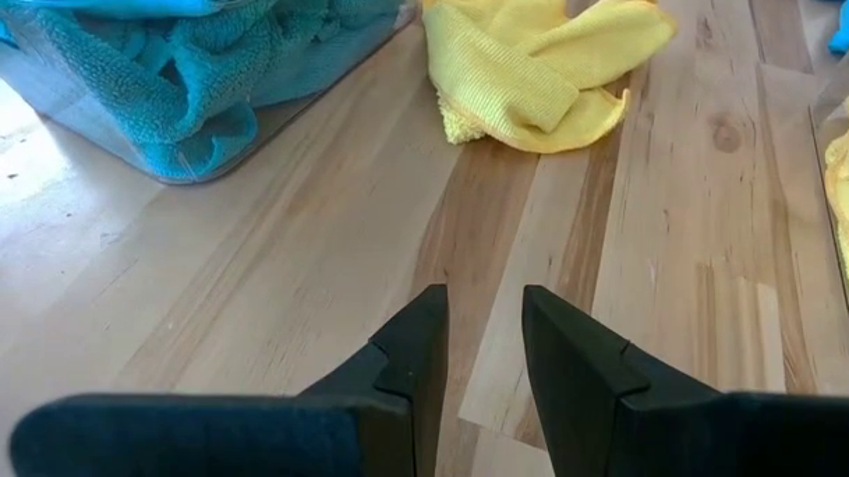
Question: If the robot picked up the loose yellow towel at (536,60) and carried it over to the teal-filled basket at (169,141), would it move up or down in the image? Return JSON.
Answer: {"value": "down"}

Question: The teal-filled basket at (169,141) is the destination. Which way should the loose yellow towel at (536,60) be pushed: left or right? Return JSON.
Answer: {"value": "left"}

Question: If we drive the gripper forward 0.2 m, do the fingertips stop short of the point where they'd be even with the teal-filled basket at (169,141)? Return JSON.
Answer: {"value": false}

